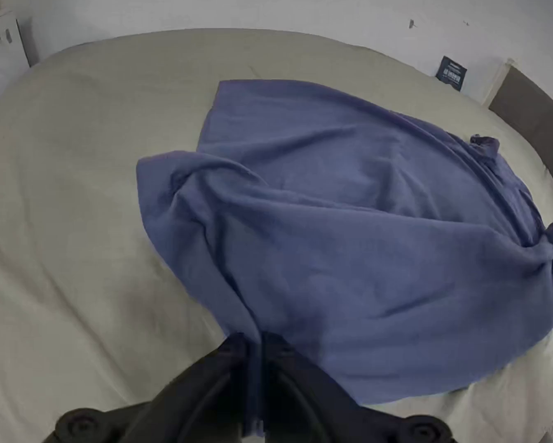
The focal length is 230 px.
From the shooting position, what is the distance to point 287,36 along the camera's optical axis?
0.581 m

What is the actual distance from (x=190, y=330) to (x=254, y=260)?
0.188ft

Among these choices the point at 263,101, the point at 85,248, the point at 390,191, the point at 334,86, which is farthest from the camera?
the point at 334,86

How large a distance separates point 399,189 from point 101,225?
0.242 metres

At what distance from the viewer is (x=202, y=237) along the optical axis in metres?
0.138

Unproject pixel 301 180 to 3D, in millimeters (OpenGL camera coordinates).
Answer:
(19, 32, -180)

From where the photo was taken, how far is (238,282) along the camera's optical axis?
0.135m

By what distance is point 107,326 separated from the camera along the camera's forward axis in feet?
0.348

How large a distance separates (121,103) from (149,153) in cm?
13.6

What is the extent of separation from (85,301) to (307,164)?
0.641ft

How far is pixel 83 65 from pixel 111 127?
1.386 feet

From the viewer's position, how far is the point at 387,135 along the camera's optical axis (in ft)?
0.779

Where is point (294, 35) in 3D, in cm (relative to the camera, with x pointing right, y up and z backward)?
(7.3, 61.3, -61.6)

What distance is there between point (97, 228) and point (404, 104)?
0.489 m

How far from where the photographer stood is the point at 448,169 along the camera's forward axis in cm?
23.5

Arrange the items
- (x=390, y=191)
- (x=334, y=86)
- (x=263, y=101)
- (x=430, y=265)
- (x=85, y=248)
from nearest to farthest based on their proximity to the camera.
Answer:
(x=85, y=248), (x=430, y=265), (x=390, y=191), (x=263, y=101), (x=334, y=86)

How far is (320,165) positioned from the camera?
0.194 meters

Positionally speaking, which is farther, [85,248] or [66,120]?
[66,120]

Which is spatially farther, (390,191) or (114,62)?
(114,62)

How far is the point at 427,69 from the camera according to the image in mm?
789

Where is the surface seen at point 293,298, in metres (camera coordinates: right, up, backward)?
(0.011, -0.045, -0.133)

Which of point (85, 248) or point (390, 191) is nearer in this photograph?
point (85, 248)

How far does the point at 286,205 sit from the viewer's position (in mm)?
148
